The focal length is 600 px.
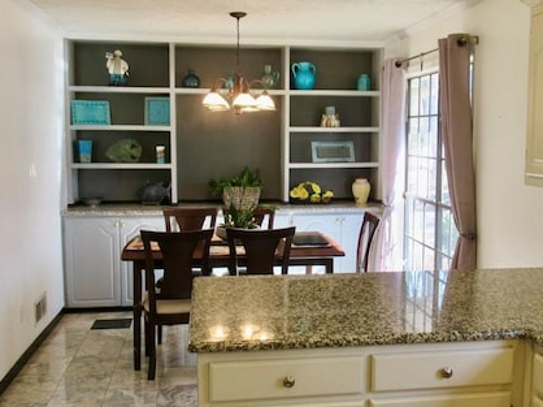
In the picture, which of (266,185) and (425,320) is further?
(266,185)

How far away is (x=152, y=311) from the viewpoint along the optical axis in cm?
362

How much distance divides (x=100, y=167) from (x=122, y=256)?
1727 millimetres

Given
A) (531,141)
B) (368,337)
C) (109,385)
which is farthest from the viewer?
(109,385)

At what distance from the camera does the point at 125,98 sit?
221 inches

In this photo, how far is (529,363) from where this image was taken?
6.32ft

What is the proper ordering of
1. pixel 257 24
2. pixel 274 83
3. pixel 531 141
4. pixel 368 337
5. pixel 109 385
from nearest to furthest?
pixel 368 337, pixel 531 141, pixel 109 385, pixel 257 24, pixel 274 83

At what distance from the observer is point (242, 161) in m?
5.81

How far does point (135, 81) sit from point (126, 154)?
2.24 ft

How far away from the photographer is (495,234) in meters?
3.47

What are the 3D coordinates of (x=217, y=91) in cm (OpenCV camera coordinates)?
(-38, -79, 426)

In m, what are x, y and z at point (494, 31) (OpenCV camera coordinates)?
(1.28, -0.99, 3.40)

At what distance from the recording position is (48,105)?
467 cm

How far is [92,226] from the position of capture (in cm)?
509

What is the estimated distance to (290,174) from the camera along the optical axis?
585 centimetres

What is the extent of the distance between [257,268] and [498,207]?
1449 mm

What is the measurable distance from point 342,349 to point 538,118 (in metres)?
1.24

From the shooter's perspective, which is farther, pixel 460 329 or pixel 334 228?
pixel 334 228

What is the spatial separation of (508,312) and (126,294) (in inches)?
147

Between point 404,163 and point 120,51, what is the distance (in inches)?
108

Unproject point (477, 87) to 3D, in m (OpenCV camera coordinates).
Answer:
(1.26, -0.71, 3.62)

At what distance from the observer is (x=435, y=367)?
1.91 m

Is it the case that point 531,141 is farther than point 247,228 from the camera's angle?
No
